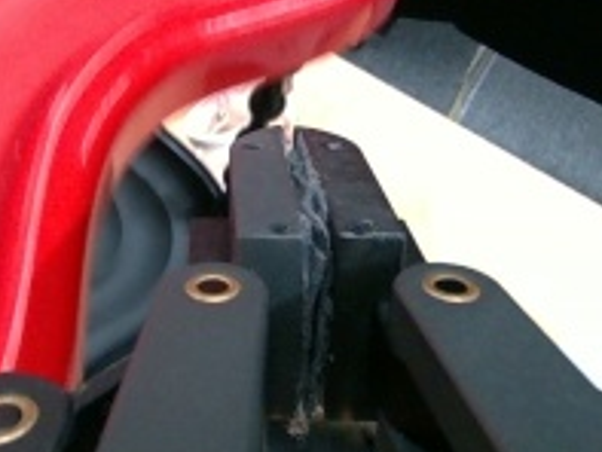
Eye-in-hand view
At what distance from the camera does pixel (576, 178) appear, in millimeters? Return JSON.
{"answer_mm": 1449}

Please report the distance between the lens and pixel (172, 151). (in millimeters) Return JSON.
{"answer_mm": 361}

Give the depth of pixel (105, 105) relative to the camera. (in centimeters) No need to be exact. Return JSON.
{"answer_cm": 12}

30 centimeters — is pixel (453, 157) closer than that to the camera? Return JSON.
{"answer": false}

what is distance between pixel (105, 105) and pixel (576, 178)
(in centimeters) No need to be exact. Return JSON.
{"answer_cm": 146}

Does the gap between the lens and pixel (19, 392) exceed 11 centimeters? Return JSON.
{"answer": false}

